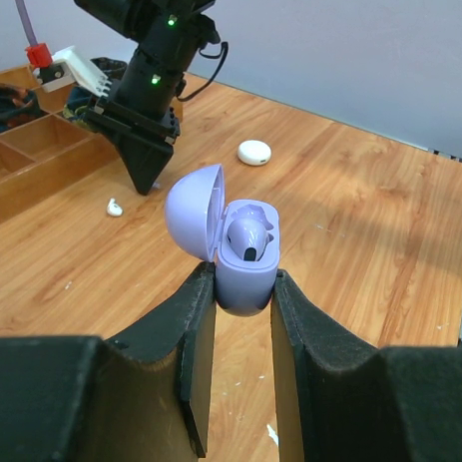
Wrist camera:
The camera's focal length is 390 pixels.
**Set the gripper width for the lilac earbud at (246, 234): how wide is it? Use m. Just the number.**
0.013

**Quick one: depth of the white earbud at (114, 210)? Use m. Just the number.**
0.456

